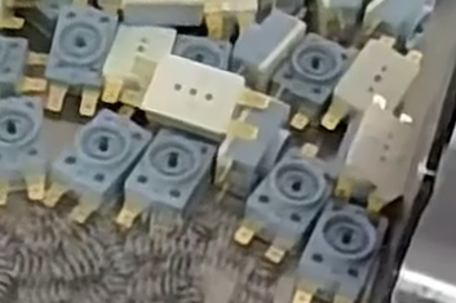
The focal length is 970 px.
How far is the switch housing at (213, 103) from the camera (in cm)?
40.6
